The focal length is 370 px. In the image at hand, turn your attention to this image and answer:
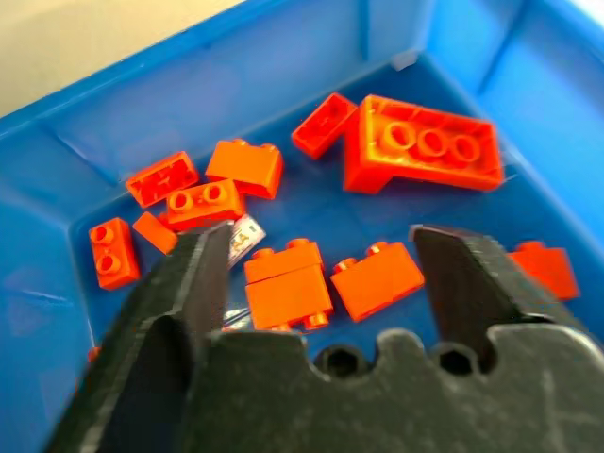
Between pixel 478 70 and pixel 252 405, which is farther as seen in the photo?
pixel 478 70

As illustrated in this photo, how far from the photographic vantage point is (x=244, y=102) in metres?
0.177

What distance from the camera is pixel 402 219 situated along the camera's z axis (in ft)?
0.549

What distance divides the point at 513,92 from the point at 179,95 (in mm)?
140

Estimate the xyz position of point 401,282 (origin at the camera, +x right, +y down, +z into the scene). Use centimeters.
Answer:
(4.1, 2.2, 14.5)

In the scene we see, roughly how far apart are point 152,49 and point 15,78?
0.155 meters

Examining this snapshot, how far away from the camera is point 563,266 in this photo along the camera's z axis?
14.0 cm

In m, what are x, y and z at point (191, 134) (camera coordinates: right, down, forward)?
(-0.051, -0.044, 0.179)

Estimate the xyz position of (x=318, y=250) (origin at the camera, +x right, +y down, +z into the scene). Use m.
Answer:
(0.010, 0.011, 0.166)

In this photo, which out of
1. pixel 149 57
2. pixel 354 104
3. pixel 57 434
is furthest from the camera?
pixel 354 104

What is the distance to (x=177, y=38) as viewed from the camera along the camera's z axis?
0.473ft

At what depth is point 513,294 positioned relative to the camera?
0.064 metres

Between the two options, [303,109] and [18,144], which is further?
[303,109]

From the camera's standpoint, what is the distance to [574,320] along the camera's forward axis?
2.39 inches

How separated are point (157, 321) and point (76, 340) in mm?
127

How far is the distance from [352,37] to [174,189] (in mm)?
113

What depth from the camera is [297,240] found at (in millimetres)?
161

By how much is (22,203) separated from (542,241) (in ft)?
0.746

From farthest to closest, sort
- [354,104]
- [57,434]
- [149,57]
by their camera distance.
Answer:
[354,104] > [149,57] > [57,434]

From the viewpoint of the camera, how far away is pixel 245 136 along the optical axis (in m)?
0.191

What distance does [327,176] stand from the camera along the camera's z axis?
0.179 metres

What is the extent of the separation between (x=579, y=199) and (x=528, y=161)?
0.085 ft
